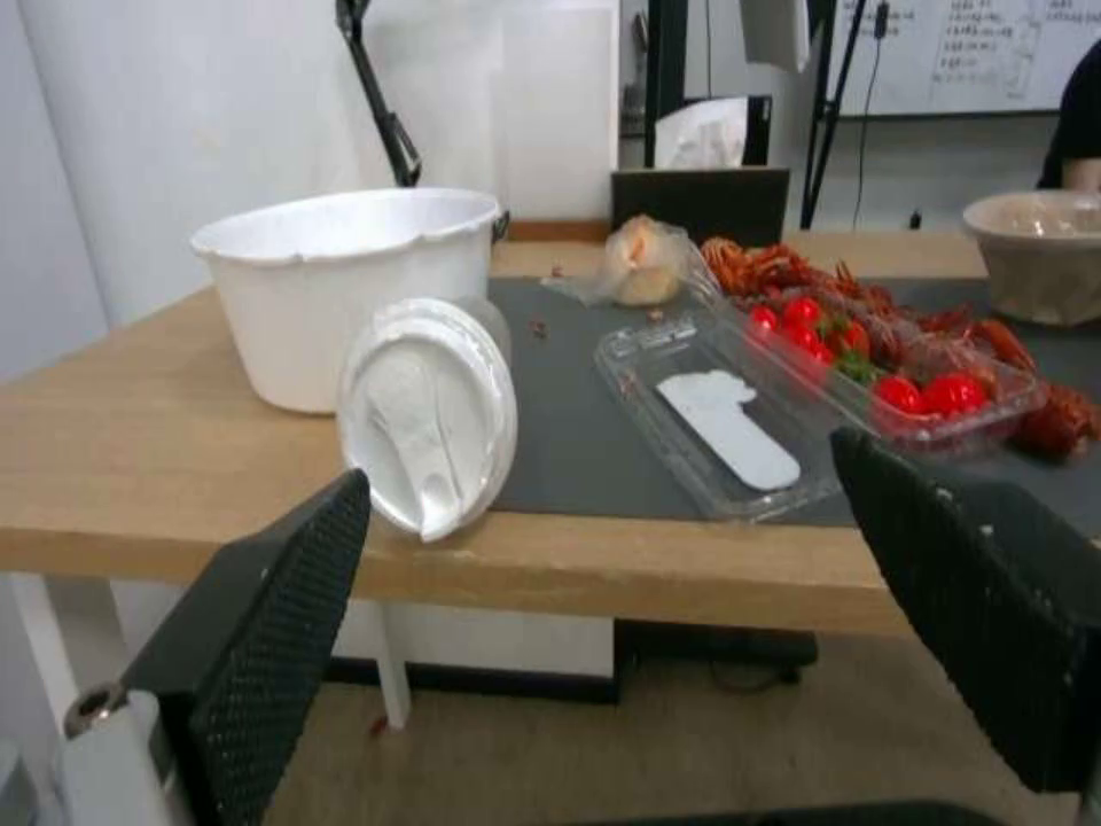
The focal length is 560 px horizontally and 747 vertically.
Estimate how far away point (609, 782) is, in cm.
104.4
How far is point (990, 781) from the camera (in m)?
1.02
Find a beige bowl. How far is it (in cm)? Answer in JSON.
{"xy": [1015, 248], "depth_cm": 44.7}
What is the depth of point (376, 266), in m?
0.35
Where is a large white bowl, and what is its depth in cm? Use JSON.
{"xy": [304, 271], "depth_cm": 34.5}
